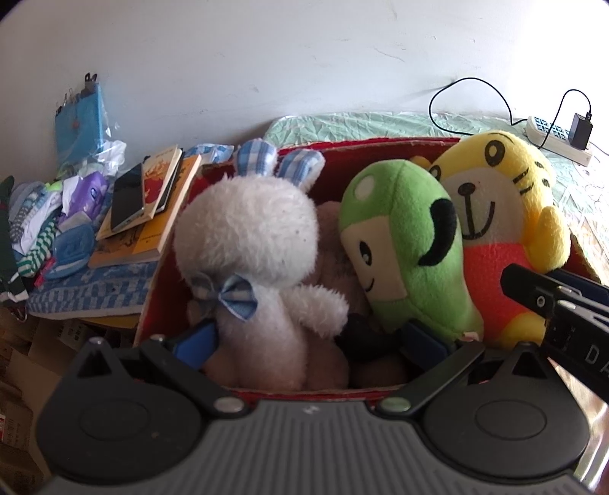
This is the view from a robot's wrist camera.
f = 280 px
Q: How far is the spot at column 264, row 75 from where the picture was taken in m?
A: About 0.494 metres
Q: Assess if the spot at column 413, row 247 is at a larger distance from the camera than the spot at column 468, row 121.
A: No
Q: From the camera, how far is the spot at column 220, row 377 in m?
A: About 0.129 metres
